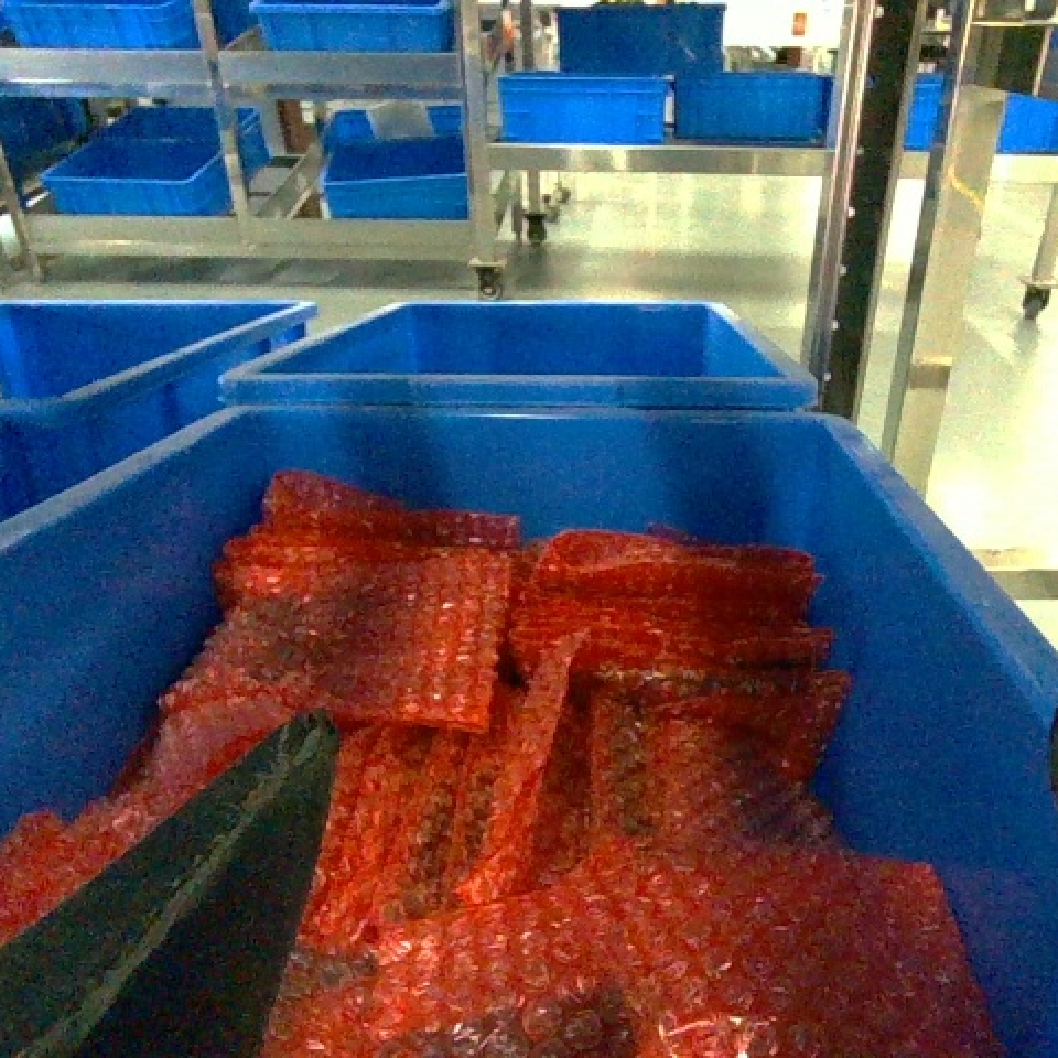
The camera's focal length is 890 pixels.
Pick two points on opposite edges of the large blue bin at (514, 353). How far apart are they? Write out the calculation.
Real size ≈ 34.9 cm
Opposite edges: (279, 351), (788, 356)
Size in the image = √((788 − 279)² + (356 − 351)²) = 509 px
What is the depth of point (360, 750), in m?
0.33
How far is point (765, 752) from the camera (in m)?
0.40
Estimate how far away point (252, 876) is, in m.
0.08
